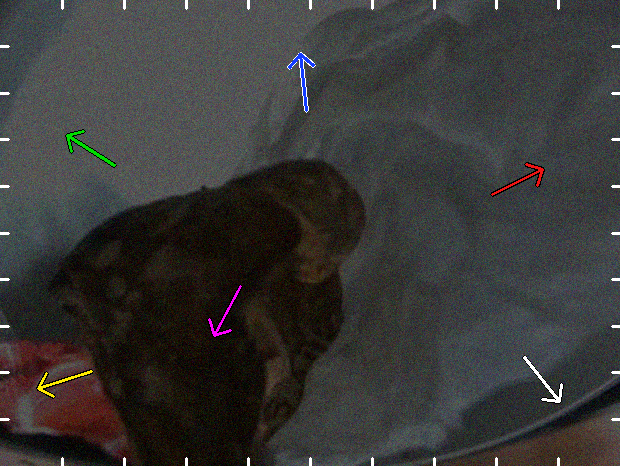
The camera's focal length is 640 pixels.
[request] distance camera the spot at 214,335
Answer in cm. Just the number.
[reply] 7.3
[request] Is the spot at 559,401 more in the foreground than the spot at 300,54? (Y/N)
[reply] N
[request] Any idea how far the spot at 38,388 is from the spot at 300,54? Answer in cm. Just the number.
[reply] 11.4
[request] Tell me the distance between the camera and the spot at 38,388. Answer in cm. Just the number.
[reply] 16.9
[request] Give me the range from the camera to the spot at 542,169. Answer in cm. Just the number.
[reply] 16.4
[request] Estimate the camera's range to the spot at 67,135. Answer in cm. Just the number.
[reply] 15.1
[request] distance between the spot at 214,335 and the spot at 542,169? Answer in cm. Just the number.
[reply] 11.7
